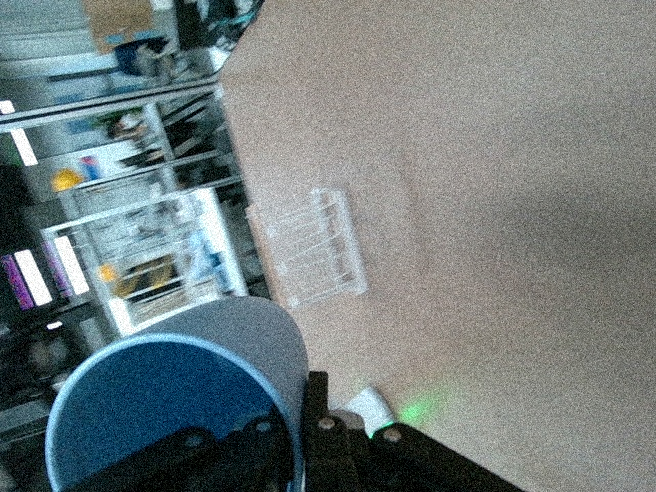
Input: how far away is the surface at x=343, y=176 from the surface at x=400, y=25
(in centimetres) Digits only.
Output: 32.3
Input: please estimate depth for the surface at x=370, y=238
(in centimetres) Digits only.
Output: 78.0
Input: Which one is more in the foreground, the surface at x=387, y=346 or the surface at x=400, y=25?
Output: surface at x=400, y=25
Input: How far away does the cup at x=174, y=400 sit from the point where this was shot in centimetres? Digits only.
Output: 18.0
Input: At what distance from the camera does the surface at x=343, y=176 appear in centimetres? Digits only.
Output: 78.9
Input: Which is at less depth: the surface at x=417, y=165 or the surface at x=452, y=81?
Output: surface at x=452, y=81
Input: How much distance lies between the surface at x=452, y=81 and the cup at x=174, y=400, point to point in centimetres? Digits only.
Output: 44.6
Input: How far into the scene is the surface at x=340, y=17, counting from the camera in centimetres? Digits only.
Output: 61.7
